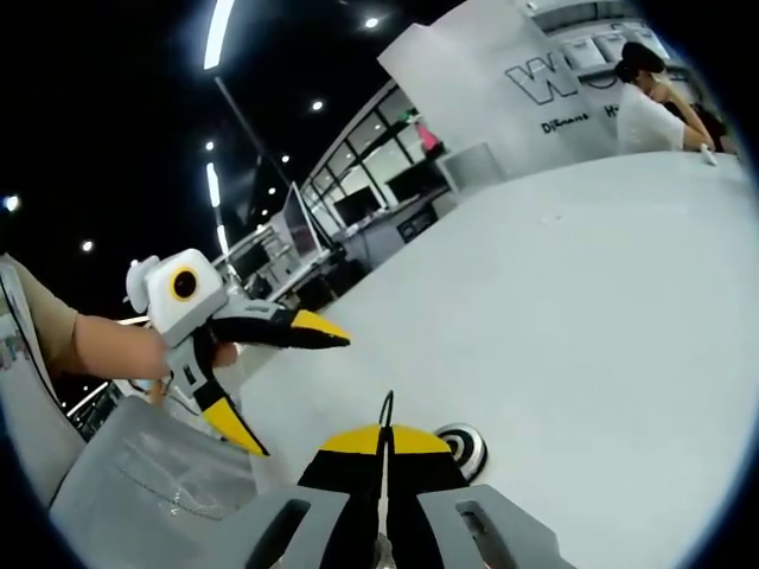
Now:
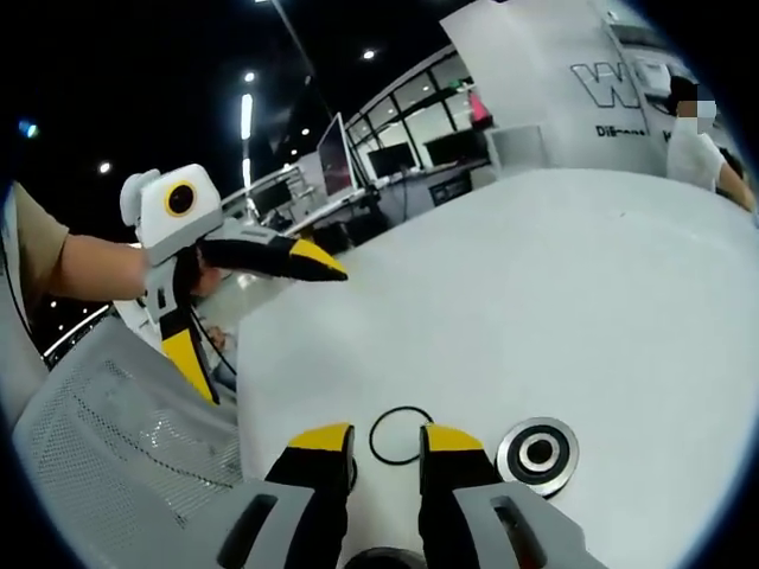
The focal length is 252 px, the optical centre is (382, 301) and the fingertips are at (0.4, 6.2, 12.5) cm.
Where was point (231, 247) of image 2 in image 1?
[239, 324]
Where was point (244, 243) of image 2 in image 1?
[250, 320]
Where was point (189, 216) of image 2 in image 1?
[195, 299]
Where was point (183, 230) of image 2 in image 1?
[192, 312]
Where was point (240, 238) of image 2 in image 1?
[245, 315]
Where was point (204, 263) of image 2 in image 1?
[217, 340]
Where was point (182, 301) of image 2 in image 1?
[209, 375]
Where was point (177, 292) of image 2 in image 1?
[203, 368]
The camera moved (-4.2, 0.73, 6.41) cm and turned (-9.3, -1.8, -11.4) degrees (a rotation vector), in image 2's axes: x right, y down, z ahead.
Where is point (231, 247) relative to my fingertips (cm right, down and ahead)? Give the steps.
Same point in image 1: (239, 324)
Lens distortion: too large to triangulate
Depth ≈ 17.6 cm
Right of the camera ≈ -12.4 cm
Down from the camera ≈ -4.4 cm
Offset = (right, down, depth) - fingertips = (-12.4, -4.4, 17.6) - (0.4, 6.2, 12.5) = (-12.8, -10.6, 5.1) cm
Between the fingers? no
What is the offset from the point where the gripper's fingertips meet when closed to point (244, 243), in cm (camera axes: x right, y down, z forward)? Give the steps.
Same point in image 1: (250, 320)
Lens distortion: too large to triangulate
Depth ≈ 17.5 cm
Right of the camera ≈ -11.0 cm
Down from the camera ≈ -4.6 cm
Offset = (right, down, depth) - fingertips = (-11.0, -4.6, 17.5) - (0.4, 6.2, 12.5) = (-11.4, -10.8, 5.0) cm
Between the fingers? no
